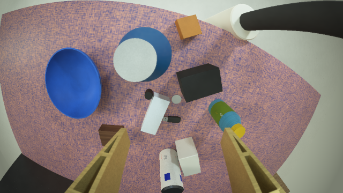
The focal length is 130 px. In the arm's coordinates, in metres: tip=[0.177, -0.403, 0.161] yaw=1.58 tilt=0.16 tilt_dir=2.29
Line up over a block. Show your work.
Block: pixel (154, 113)
Where the gripper would land: (163, 72)
Gap right in the picture ≈ -0.022 m
Gap up in the picture ≈ -0.084 m
Picture right, in the arm's axes = (cos(yaw), sin(yaw)) = (cos(1.58), sin(1.58)) = (-0.009, 1.000)
Picture up, in the arm's axes = (-sin(yaw), cos(yaw)) = (-1.000, -0.009)
Move = gap right * picture right + gap up * picture up = -0.022 * (-0.009, 1.000) + (-0.084) * (-1.000, -0.009) = (0.084, -0.021) m
Target = tip + move = (0.177, -0.403) + (0.084, -0.021) = (0.261, -0.424) m
Length of the move = sqrt(0.084^2 + (-0.021)^2) = 0.087 m
Already lined up (within 0.02 m)? 0.087 >= 0.02, so no
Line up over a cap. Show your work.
Cap: pixel (149, 93)
Where the gripper would land: (163, 72)
Gap right in the picture ≈ -0.032 m
Gap up in the picture ≈ -0.039 m
Picture right, in the arm's axes = (cos(yaw), sin(yaw)) = (cos(1.58), sin(1.58)) = (-0.009, 1.000)
Picture up, in the arm's axes = (-sin(yaw), cos(yaw)) = (-1.000, -0.009)
Move = gap right * picture right + gap up * picture up = -0.032 * (-0.009, 1.000) + (-0.039) * (-1.000, -0.009) = (0.039, -0.032) m
Target = tip + move = (0.177, -0.403) + (0.039, -0.032) = (0.216, -0.435) m
Length of the move = sqrt(0.039^2 + (-0.032)^2) = 0.050 m
Already lined up (within 0.02 m)? 0.050 >= 0.02, so no
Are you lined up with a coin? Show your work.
Coin: pixel (176, 99)
Where the gripper would land: (163, 72)
Gap right in the picture ≈ 0.029 m
Gap up in the picture ≈ -0.064 m
Picture right, in the arm's axes = (cos(yaw), sin(yaw)) = (cos(1.58), sin(1.58)) = (-0.009, 1.000)
Picture up, in the arm's axes = (-sin(yaw), cos(yaw)) = (-1.000, -0.009)
Move = gap right * picture right + gap up * picture up = 0.029 * (-0.009, 1.000) + (-0.064) * (-1.000, -0.009) = (0.064, 0.030) m
Target = tip + move = (0.177, -0.403) + (0.064, 0.030) = (0.241, -0.373) m
Length of the move = sqrt(0.064^2 + 0.030^2) = 0.071 m
Lined up (within 0.02 m)? 0.071 >= 0.02, so no
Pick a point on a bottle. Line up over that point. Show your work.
Bottle: pixel (143, 55)
Where the gripper would land: (163, 72)
Gap right in the picture ≈ -0.019 m
Gap up in the picture ≈ 0.052 m
Picture right, in the arm's axes = (cos(yaw), sin(yaw)) = (cos(1.58), sin(1.58)) = (-0.009, 1.000)
Picture up, in the arm's axes = (-sin(yaw), cos(yaw)) = (-1.000, -0.009)
Move = gap right * picture right + gap up * picture up = -0.019 * (-0.009, 1.000) + 0.052 * (-1.000, -0.009) = (-0.052, -0.019) m
Target = tip + move = (0.177, -0.403) + (-0.052, -0.019) = (0.125, -0.422) m
Length of the move = sqrt((-0.052)^2 + (-0.019)^2) = 0.055 m
Already lined up (within 0.02 m)? 0.055 >= 0.02, so no
